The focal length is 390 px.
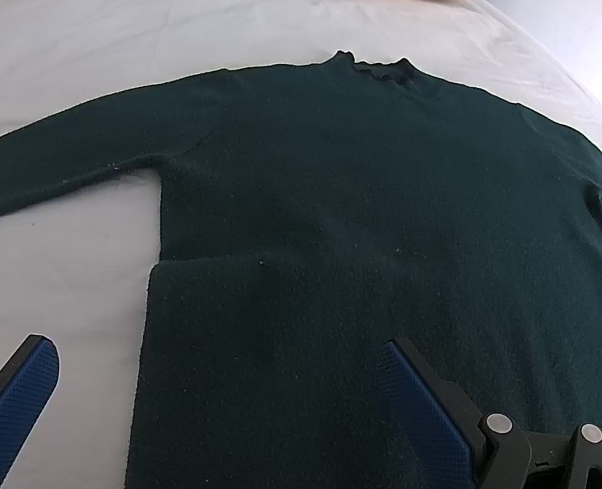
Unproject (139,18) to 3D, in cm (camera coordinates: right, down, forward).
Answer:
(-27.6, -41.7, 58.3)

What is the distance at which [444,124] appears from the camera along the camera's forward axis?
0.440 meters

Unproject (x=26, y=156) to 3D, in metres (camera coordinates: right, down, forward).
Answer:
(-0.275, -0.091, 0.319)

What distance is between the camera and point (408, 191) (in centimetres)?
35.3

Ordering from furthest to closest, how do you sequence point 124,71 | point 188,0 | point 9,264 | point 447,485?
point 188,0 → point 124,71 → point 9,264 → point 447,485

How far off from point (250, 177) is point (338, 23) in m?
0.476

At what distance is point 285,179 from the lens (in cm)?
34.0

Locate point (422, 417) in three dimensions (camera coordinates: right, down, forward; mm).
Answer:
(33, 44, 91)

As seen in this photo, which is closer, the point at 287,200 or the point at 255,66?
the point at 287,200

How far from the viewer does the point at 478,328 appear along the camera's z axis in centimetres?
27.5

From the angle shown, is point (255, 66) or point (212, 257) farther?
point (255, 66)

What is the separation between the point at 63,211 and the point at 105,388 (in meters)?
0.167

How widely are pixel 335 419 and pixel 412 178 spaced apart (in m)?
0.238

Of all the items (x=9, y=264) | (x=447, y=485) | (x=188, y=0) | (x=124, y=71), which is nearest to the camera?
(x=447, y=485)

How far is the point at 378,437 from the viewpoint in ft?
0.694

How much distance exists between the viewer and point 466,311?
282 millimetres

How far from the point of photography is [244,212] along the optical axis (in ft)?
1.017

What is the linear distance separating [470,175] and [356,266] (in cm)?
19.1

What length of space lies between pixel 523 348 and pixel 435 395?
0.238 metres

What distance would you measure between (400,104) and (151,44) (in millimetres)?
379

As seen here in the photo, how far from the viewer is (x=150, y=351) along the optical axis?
22.3 cm

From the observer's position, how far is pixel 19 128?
345mm

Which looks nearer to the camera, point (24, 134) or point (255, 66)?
point (24, 134)
